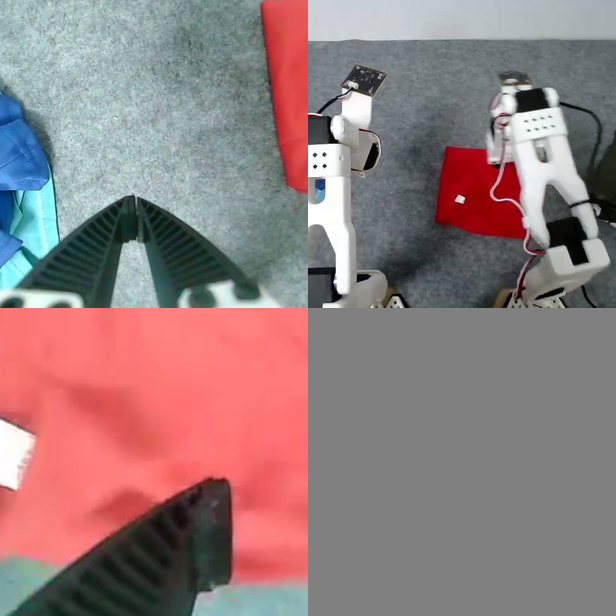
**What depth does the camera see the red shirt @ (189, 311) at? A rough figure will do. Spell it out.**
Twenty centimetres.

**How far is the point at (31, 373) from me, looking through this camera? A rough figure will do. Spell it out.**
Twenty-two centimetres.

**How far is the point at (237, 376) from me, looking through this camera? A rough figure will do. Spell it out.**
Twenty-one centimetres.

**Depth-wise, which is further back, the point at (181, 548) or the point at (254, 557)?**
The point at (254, 557).

